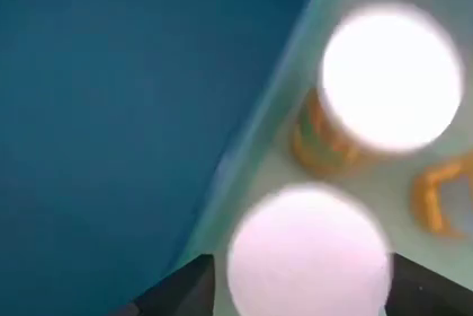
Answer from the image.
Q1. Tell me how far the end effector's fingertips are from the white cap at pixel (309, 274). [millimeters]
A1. 26

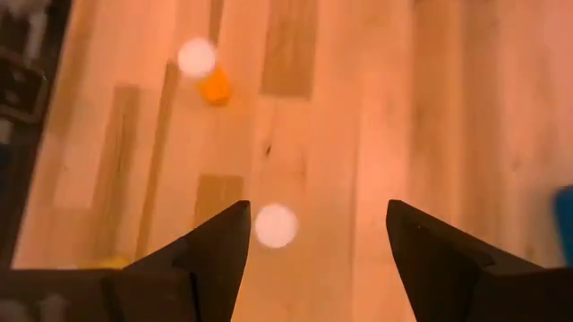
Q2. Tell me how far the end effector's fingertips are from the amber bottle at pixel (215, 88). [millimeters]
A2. 161

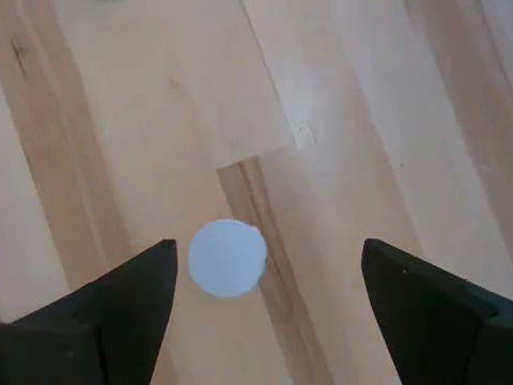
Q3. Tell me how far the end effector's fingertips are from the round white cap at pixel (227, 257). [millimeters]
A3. 16

